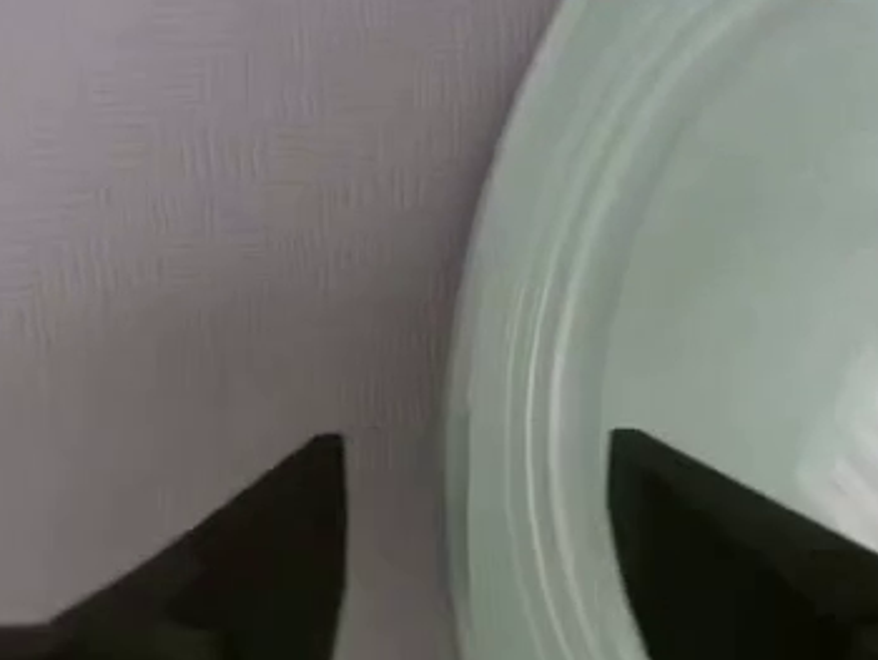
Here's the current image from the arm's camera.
1. Which way is the plate @ (x=831, y=264) from the gripper, left or right?
right
2. What's the approach-axis offset to the plate @ (x=831, y=264) from the fingertips, in cm? Just the number.
7.3
